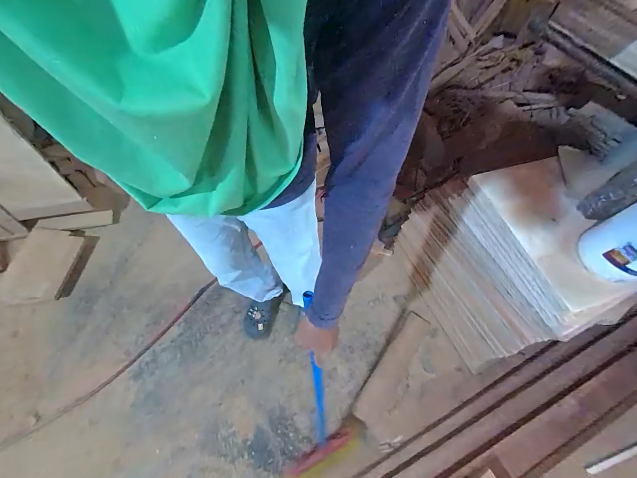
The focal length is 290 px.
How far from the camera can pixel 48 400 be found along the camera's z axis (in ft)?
3.55

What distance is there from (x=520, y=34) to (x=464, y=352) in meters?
2.12

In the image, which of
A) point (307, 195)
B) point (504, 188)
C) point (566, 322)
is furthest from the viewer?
point (504, 188)

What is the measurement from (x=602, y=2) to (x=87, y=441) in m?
2.11

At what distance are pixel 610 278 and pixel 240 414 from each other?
1209 millimetres

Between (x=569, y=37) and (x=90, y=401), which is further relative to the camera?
(x=90, y=401)

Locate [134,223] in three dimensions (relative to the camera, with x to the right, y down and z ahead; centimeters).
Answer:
(-85.5, -7.3, 133.2)

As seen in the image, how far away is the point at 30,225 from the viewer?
4.152ft

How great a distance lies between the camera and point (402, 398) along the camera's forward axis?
1.12 meters

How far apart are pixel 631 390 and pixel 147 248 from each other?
1880mm

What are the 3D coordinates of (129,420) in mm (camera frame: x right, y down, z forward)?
(-696, 669, 1056)

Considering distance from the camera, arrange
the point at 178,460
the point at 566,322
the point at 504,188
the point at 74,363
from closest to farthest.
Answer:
the point at 566,322 < the point at 504,188 < the point at 178,460 < the point at 74,363

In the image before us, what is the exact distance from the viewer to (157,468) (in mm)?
999

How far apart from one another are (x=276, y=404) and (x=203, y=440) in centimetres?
28.1

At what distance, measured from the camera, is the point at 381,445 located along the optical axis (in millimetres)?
1015

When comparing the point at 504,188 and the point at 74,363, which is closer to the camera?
the point at 504,188

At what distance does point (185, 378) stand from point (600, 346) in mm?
1595

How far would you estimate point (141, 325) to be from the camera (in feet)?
3.93

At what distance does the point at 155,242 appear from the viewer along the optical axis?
51.18 inches

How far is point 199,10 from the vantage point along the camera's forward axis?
151 millimetres

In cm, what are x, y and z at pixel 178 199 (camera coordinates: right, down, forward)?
(-14.9, -4.1, 30.4)

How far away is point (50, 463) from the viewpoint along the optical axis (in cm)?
99.3

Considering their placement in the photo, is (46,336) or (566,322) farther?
(46,336)
